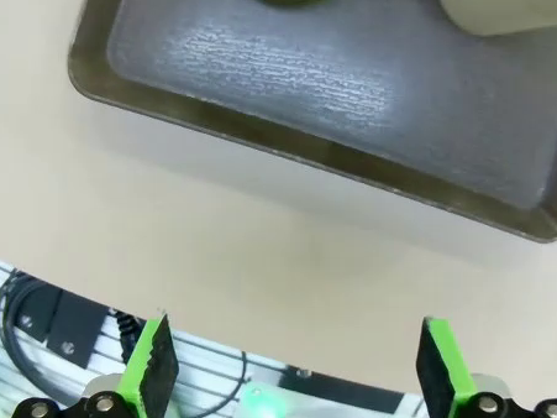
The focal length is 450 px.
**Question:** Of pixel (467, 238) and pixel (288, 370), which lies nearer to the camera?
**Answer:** Pixel (467, 238).

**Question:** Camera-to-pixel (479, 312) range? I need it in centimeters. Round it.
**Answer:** 34 centimeters.

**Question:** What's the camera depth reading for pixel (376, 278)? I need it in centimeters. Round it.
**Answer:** 33 centimeters.

